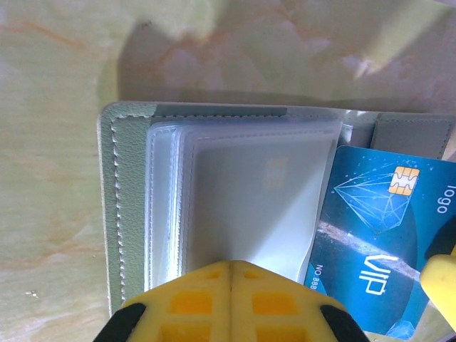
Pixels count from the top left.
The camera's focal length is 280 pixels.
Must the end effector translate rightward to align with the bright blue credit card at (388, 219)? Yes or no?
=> yes
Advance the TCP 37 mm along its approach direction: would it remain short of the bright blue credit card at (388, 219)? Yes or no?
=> no
